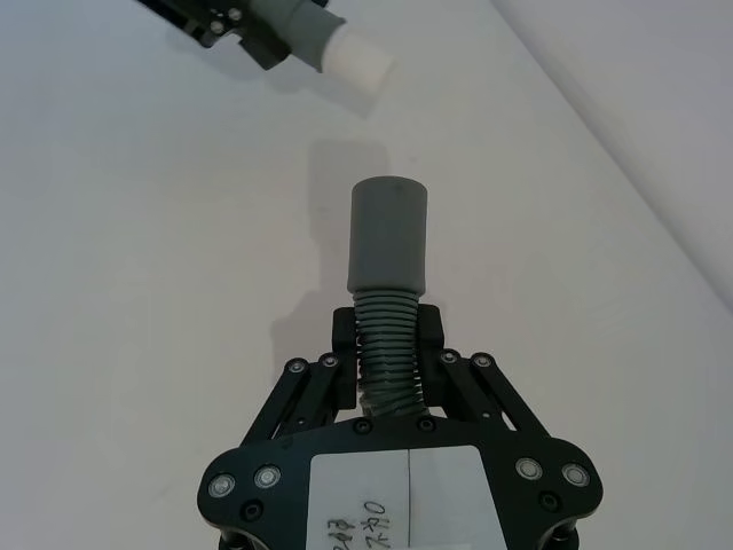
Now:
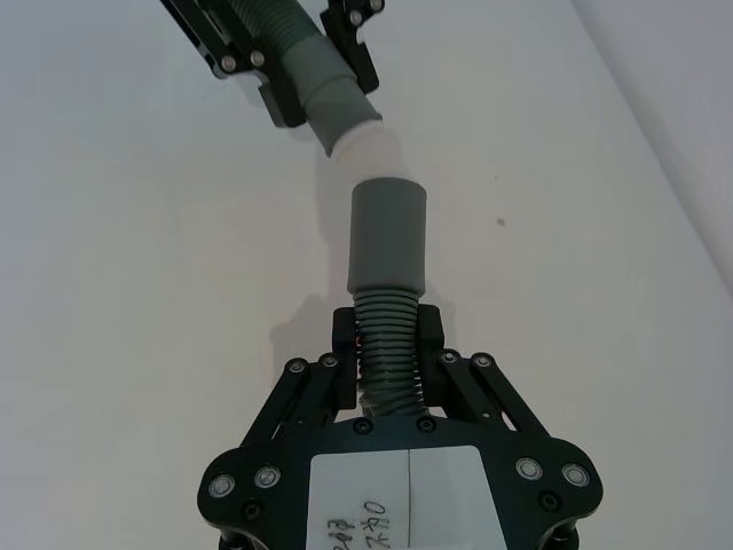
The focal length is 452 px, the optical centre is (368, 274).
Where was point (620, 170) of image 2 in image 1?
[519, 125]
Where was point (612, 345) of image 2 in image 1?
[540, 299]
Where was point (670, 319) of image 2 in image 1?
[594, 260]
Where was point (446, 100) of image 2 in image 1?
[329, 95]
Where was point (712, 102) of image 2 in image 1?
[597, 40]
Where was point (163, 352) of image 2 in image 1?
[80, 407]
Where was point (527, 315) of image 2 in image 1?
[449, 288]
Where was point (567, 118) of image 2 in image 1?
[457, 86]
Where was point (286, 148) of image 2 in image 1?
[173, 177]
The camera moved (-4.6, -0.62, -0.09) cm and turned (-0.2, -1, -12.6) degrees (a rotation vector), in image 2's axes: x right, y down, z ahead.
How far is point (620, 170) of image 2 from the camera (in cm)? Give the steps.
Same point in image 1: (519, 125)
Lens distortion: small
Corrected for the turn = (519, 125) rotated by (0.2, 1, 12.6) degrees = (557, 160)
Shift in x = 557 - 620 = -63 px
Pixels from centre = 557 - 368 = 189 px
Depth = (focal length × move right - pixels from centre × move ahead) / shift = (452 × (-4.6) - 189 × (-0.09)) / (-63) = (-2079.2 - (-17.01)) / (-63) = -2062.19 / (-63) = 32.7 cm
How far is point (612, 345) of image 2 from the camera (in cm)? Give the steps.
Same point in image 1: (540, 299)
Lens distortion: small
Corrected for the turn = (540, 299) rotated by (0.2, 1, 12.6) degrees = (539, 336)
Shift in x = 539 - 612 = -73 px
Pixels from centre = 539 - 368 = 171 px
Depth = (focal length × move right - pixels from centre × move ahead) / shift = (452 × (-4.6) - 171 × (-0.09)) / (-73) = (-2079.2 - (-15.39)) / (-73) = -2063.81 / (-73) = 28.3 cm
